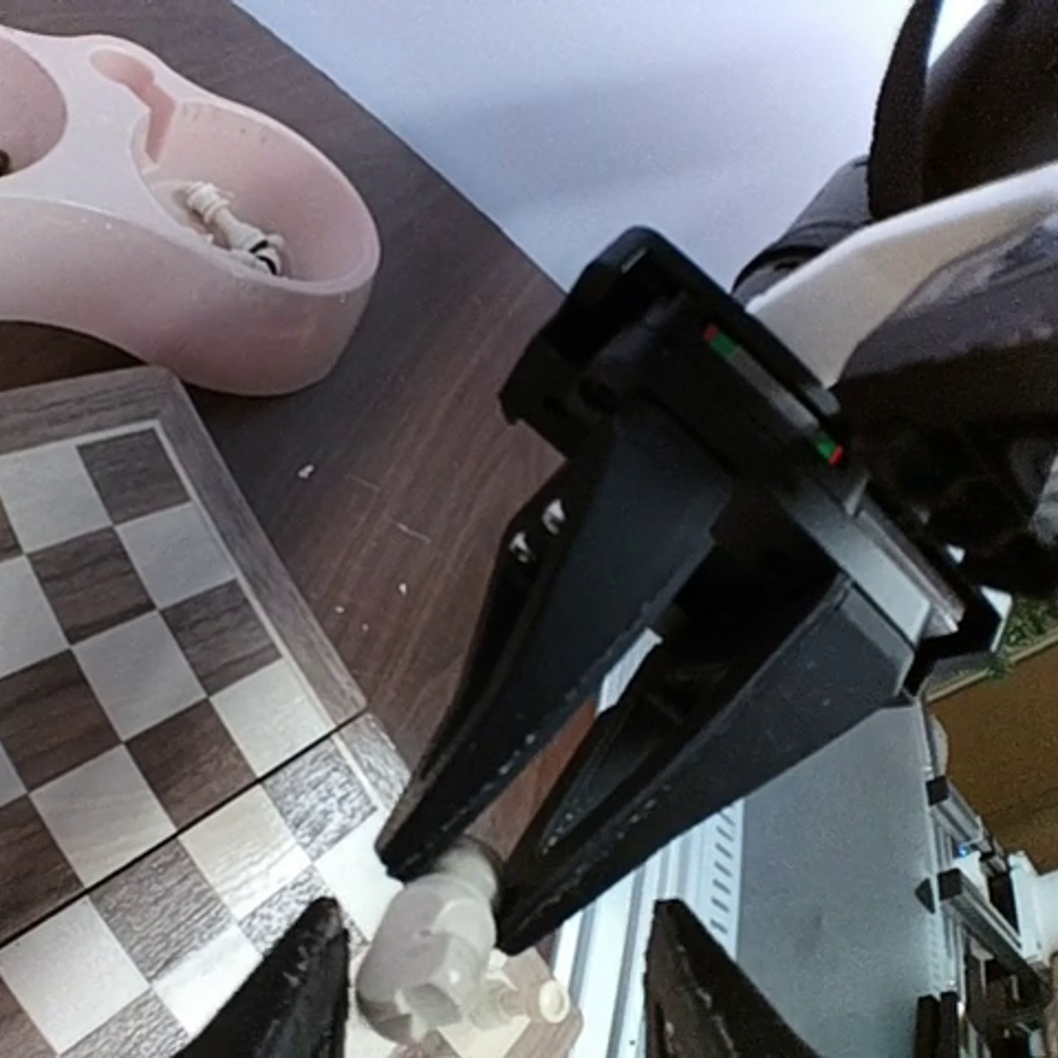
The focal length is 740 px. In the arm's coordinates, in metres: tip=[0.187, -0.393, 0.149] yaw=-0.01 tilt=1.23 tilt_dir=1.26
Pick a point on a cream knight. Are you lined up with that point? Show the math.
Cream knight: at (430, 946)
Spot straight below the gripper: (489, 937)
Error right in the image ≈ -0.010 m
Error up in the image ≈ -0.003 m
Image right, in the arm's axes = (cos(yaw), sin(yaw)) = (cos(-0.01), sin(-0.01)) = (1.000, -0.010)
Image up, in the arm's axes = (-sin(yaw), cos(yaw)) = (0.010, 1.000)
Move = error right × image right + error up × image up = -0.010 × (1.000, -0.010) + (-0.003) × (0.010, 1.000) = (-0.010, -0.003) m
New position = tip + move = (0.187, -0.393) + (-0.010, -0.003) = (0.177, -0.396) m
Length of the move = √((-0.010)² + (-0.003)²) = 0.010 m
Lined up (within 0.02 m)? 0.010 < 0.02, so yes
